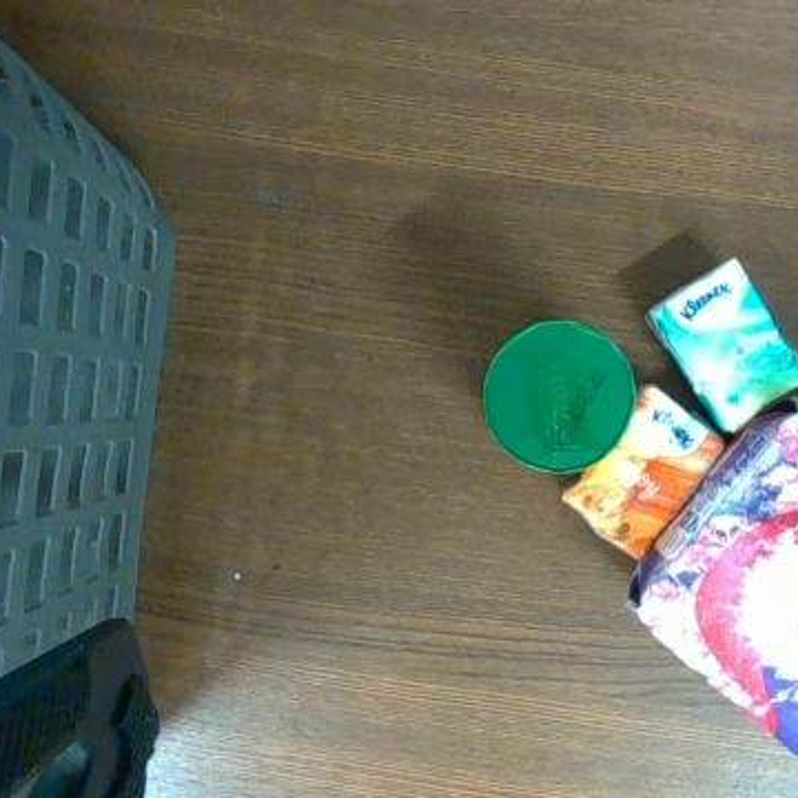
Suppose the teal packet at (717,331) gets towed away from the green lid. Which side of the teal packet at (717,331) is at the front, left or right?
Right
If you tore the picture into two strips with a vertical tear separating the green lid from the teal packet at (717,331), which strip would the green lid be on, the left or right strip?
Left
